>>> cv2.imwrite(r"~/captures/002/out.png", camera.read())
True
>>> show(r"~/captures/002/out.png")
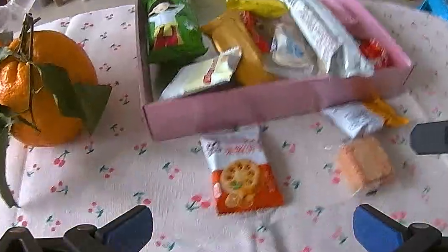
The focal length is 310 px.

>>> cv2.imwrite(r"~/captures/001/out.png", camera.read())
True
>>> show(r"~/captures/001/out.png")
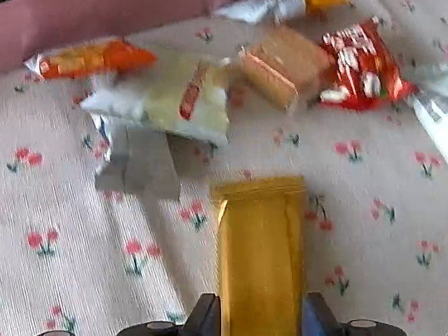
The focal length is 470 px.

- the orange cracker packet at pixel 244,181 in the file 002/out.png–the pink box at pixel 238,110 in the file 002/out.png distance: 5.8 cm
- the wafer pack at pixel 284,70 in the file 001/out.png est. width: 4.2 cm
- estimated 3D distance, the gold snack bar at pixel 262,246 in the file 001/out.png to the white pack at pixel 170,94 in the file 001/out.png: 7.7 cm
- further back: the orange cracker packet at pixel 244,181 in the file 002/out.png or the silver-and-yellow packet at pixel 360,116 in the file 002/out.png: the silver-and-yellow packet
